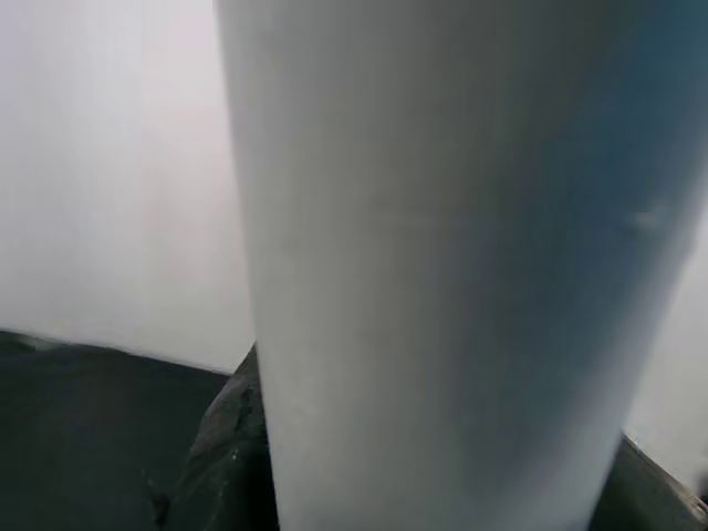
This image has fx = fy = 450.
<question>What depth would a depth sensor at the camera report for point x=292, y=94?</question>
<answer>0.069 m</answer>
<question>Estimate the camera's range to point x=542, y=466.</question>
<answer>0.062 m</answer>
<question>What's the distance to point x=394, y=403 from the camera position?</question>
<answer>0.061 m</answer>
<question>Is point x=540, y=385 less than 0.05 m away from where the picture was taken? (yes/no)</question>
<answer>No</answer>
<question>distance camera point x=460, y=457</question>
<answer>0.061 m</answer>
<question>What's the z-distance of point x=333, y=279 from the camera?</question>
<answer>0.066 m</answer>
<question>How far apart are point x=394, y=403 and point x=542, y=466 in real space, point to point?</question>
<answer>0.023 m</answer>
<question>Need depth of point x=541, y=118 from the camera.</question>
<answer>0.058 m</answer>
